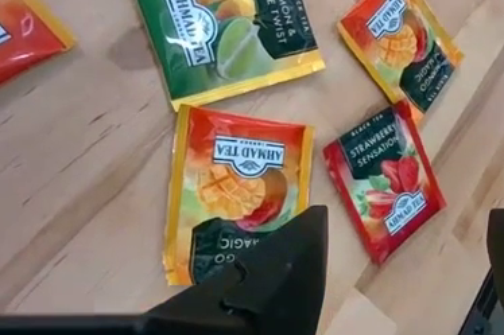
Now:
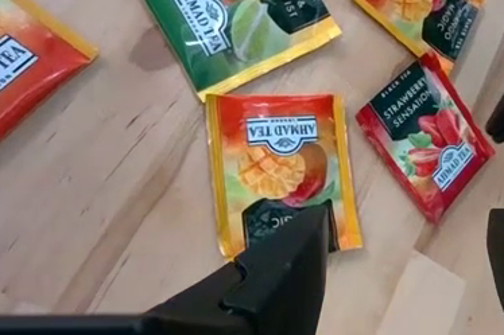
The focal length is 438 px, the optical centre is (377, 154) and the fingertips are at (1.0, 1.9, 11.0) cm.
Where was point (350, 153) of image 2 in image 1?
[310, 185]
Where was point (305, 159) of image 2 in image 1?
[266, 184]
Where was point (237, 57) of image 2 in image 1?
[219, 72]
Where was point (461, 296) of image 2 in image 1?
out of view
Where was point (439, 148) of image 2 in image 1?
[396, 193]
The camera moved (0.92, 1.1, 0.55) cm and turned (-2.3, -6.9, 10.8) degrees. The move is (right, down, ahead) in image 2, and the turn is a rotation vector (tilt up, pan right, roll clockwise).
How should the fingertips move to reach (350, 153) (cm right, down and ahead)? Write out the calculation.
Same point in image 1: (310, 185)
Lens distortion: small
With the camera's turn undone = (310, 185) rotated by (2.3, 6.9, -10.8) degrees = (368, 174)
Disparity in y = 174 - 153 = 21 px
Pixels from centre = 174 - 154 = 20 px
Depth = (focal length × move down - pixels from centre × move ahead) / disparity = (438 × 1.1 - 20 × 0.55) / 21 = (481.8 - 11) / 21 = 470.8 / 21 = 22.4 cm
Right of the camera = (x - centre x) × depth / focal length = (350 - 377) × 22.4 / 438 = -1.4 cm
Down from the camera = (y - centre y) × depth / focal length = (153 - 154) × 22.4 / 438 = -0.1 cm
From the fingertips = (right, down, depth) - fingertips = (-1.4, -0.1, 22.4) - (1.0, 1.9, 11.0) = (-2.4, -2.0, 11.4) cm
Between the fingers? no
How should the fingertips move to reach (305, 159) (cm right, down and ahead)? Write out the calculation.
Same point in image 1: (266, 184)
Lens distortion: small
With the camera's turn undone = (266, 184) rotated by (2.3, 6.9, -10.8) degrees = (326, 181)
Disparity in y = 181 - 159 = 22 px
Pixels from centre = 181 - 154 = 27 px
Depth = (focal length × move down - pixels from centre × move ahead) / disparity = (438 × 1.1 - 27 × 0.55) / 22 = (481.8 - 14.85) / 22 = 466.95 / 22 = 21.2 cm
Right of the camera = (x - centre x) × depth / focal length = (305 - 377) × 21.2 / 438 = -3.5 cm
Down from the camera = (y - centre y) × depth / focal length = (159 - 154) × 21.2 / 438 = 0.2 cm
From the fingertips = (right, down, depth) - fingertips = (-3.5, 0.2, 21.2) - (1.0, 1.9, 11.0) = (-4.5, -1.7, 10.2) cm
Between the fingers? no
